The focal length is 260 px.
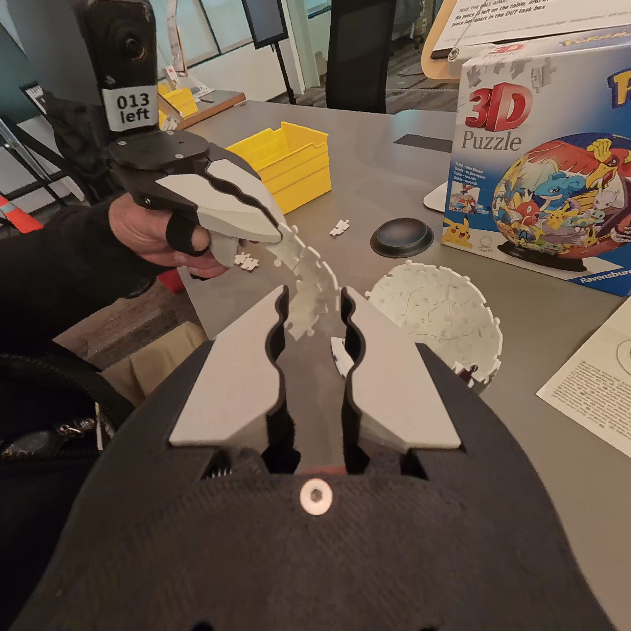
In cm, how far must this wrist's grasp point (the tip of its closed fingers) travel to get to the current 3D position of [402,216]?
35.5

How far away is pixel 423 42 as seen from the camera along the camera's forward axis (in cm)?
421.0

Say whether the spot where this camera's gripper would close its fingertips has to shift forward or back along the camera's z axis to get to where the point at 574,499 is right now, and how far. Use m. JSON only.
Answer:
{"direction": "forward", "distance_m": 0.028}

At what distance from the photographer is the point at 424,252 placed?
1.218 feet

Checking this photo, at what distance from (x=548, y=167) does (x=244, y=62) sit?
5.473 metres

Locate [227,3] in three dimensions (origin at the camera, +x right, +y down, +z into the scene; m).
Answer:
(-1.214, -4.322, 3.671)

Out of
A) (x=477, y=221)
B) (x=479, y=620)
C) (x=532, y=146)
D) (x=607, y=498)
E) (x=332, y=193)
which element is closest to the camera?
(x=479, y=620)

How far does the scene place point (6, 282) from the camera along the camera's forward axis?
26.0cm

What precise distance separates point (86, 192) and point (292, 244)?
2.352m

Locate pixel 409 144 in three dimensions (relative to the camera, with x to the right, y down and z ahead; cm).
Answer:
(21.6, -39.4, 60.9)

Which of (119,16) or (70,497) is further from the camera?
(70,497)

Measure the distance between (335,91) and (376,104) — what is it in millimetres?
324

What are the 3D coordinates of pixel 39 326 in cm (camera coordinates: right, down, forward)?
(-30.8, 1.3, 29.5)

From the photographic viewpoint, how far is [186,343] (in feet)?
1.327

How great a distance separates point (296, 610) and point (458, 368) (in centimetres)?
17.8

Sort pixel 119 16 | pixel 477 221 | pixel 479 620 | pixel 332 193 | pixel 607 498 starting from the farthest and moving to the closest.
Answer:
1. pixel 332 193
2. pixel 477 221
3. pixel 607 498
4. pixel 119 16
5. pixel 479 620

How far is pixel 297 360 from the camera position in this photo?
31.1 centimetres

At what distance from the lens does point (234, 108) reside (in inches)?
57.83

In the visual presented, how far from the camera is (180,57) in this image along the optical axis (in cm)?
172.0

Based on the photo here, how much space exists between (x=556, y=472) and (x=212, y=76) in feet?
18.004

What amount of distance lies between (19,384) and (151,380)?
5.80 inches

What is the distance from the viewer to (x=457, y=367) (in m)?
0.184

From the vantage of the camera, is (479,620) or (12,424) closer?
(479,620)

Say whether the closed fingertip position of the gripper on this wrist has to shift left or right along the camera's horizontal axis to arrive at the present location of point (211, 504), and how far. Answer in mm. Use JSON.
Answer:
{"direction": "left", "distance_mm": 20}

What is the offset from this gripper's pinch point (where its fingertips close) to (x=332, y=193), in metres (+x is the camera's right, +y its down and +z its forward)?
(0.034, -0.240, 0.400)

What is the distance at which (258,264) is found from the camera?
45.5cm

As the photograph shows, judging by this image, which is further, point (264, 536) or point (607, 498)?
point (607, 498)
